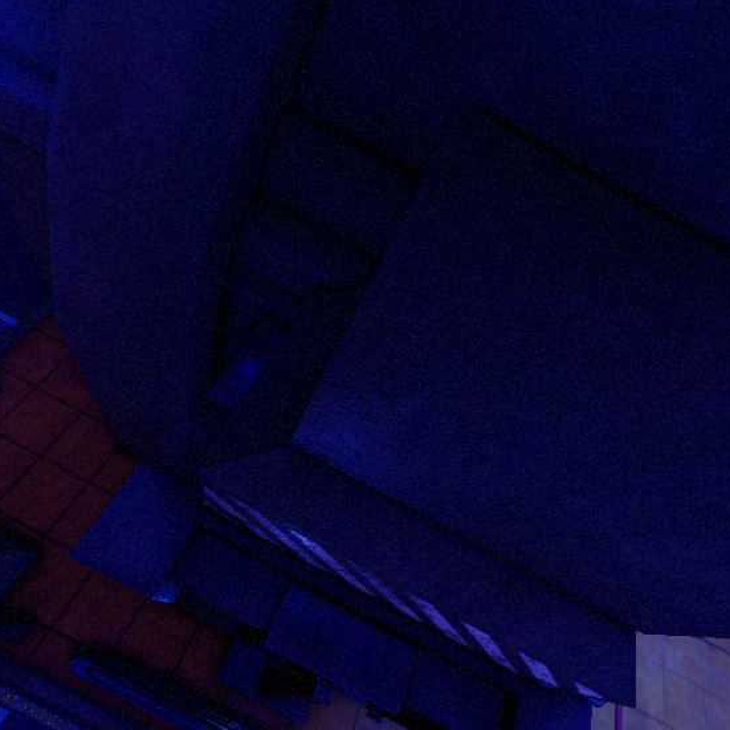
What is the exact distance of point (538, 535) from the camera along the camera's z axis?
1.91 metres

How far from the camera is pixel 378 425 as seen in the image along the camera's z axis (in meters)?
1.70

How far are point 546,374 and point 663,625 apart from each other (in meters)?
1.87

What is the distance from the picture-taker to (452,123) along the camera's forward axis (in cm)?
271

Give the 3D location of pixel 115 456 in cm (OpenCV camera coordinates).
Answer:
(-333, 121, 564)

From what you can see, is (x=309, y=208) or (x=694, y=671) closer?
(x=309, y=208)

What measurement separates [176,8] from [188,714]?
5156 mm

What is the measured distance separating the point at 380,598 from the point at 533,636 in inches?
41.7

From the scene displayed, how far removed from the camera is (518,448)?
56.9 inches

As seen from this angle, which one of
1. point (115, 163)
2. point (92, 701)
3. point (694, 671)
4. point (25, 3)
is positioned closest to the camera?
point (115, 163)

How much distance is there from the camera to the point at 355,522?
7.87ft

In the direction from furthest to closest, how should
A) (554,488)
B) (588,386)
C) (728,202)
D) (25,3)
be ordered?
(25,3), (554,488), (588,386), (728,202)

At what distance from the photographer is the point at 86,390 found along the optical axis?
19.4ft

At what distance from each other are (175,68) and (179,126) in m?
0.27

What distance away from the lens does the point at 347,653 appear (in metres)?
3.21

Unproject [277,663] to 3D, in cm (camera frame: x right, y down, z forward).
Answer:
(-63, 212, 310)

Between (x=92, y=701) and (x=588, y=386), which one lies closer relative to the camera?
(x=588, y=386)

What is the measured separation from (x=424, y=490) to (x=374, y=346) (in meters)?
0.98

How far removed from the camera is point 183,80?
6.96 feet

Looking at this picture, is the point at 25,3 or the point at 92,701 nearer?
the point at 25,3

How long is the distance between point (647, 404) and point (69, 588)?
6.08 metres

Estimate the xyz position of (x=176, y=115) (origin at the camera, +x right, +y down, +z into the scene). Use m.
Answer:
(-1.01, -1.34, 2.20)

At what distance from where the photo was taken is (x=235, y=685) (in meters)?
4.85
